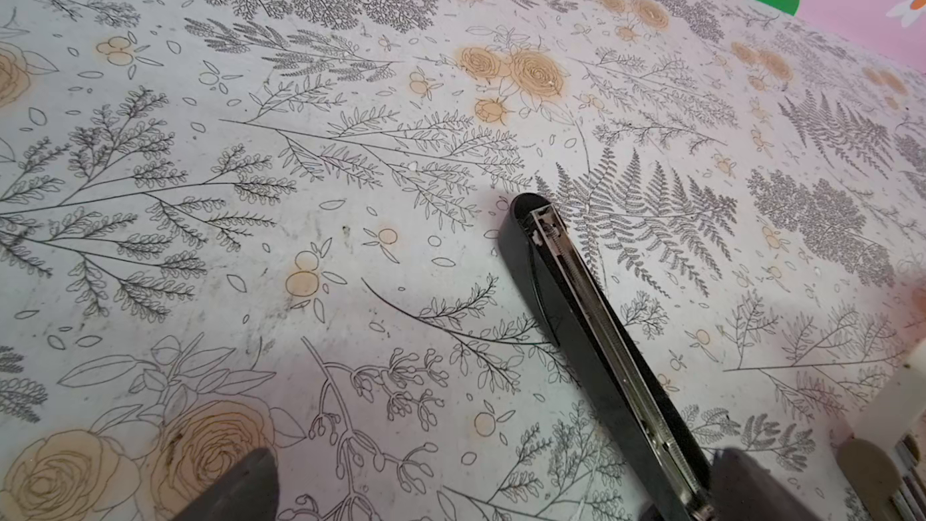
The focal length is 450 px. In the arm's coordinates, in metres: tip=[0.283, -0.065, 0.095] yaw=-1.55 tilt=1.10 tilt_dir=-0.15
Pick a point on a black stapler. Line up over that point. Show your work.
Black stapler: pixel (598, 344)
Where the gripper would land: (416, 507)
Error right in the image ~ 0.068 m
Error up in the image ~ 0.054 m
Image right, in the arm's axes = (cos(yaw), sin(yaw)) = (cos(-1.55), sin(-1.55)) = (0.021, -1.000)
Image up, in the arm's axes = (-sin(yaw), cos(yaw)) = (1.000, 0.021)
Move = error right * image right + error up * image up = 0.068 * (0.021, -1.000) + 0.054 * (1.000, 0.021) = (0.055, -0.067) m
Goal = tip + move = (0.283, -0.065) + (0.055, -0.067) = (0.338, -0.132) m
Distance to move = sqrt(0.055**2 + (-0.067)**2) = 0.087 m
Lined up before moving (within 0.02 m)? 0.087 >= 0.02, so no
